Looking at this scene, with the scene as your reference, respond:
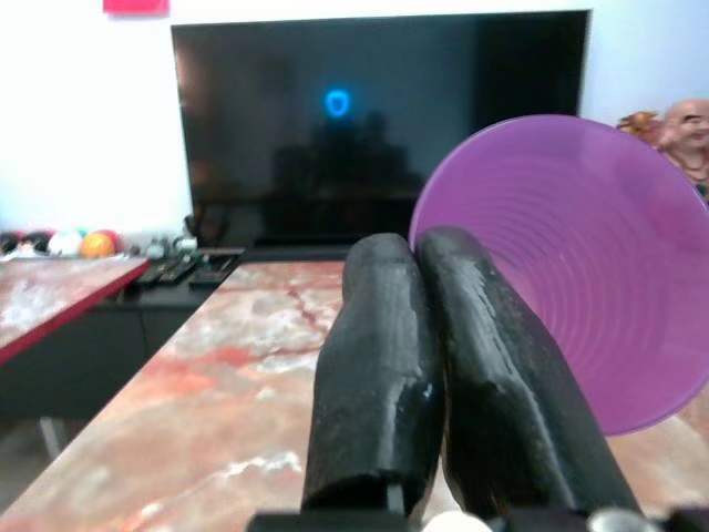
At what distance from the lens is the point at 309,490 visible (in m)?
0.06

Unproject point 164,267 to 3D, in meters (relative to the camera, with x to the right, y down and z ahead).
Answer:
(-0.557, 0.020, 1.332)

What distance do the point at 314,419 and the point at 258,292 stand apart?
0.66 metres

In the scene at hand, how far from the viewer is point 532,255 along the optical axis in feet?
0.48

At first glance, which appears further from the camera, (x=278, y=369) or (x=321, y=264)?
(x=321, y=264)

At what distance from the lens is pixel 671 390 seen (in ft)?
0.33

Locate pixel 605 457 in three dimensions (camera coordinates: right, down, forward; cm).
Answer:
(3.5, 2.7, 6.2)

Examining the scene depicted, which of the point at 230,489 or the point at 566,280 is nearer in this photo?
the point at 566,280

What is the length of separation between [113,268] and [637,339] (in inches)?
35.06

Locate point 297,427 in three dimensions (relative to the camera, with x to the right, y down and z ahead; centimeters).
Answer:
(-4.6, 14.1, 37.9)

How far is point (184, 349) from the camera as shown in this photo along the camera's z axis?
1.724 ft

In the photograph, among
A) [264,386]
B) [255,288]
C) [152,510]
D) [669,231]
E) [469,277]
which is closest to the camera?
[469,277]

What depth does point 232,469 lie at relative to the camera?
1.095ft

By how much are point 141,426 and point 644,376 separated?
39.5cm

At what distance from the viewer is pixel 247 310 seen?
0.63 metres

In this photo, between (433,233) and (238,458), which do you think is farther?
(238,458)

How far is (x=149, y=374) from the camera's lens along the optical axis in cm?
47.3

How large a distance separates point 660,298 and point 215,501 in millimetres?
299

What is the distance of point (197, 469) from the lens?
0.33 meters

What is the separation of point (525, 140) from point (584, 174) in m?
0.02

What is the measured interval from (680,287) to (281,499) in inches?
11.03

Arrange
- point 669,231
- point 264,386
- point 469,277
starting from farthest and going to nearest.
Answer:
point 264,386 → point 669,231 → point 469,277

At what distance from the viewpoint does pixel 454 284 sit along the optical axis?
0.239 feet
